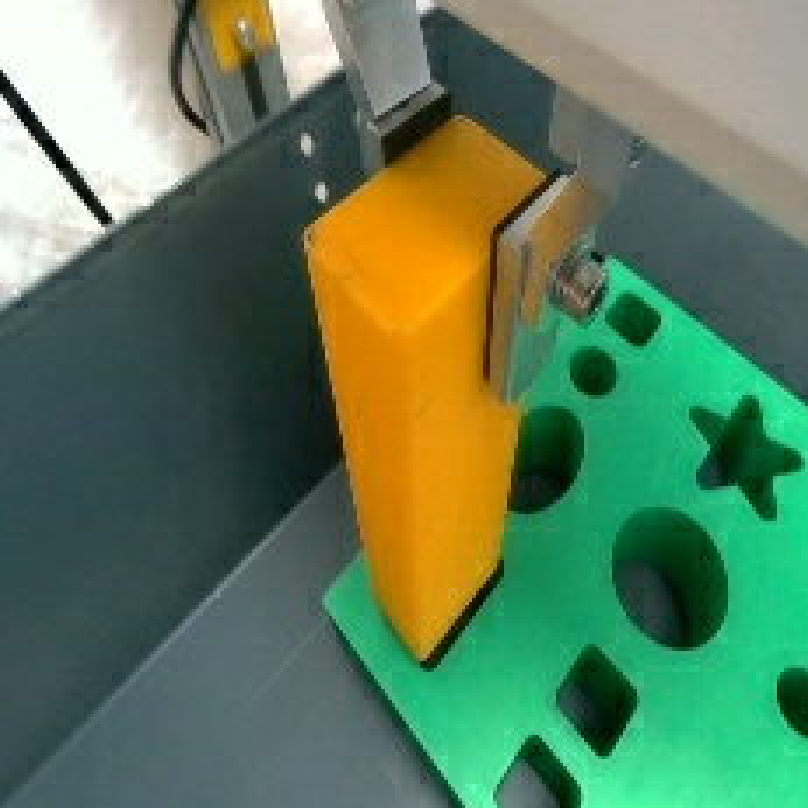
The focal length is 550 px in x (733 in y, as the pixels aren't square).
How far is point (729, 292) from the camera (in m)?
0.351
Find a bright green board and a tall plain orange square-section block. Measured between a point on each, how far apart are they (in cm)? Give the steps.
Bright green board: pixel (687, 750), depth ~ 22.0 cm
Tall plain orange square-section block: pixel (400, 267), depth ~ 11.8 cm
Offset across the image ~ 16.6 cm
Depth offset = 22.0 - 11.8 = 10.2 cm
Distance = sqrt(offset across the image**2 + depth offset**2) = sqrt(16.6**2 + 10.2**2) = 19.5 cm
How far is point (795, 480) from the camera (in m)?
0.269
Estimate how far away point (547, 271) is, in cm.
11.7
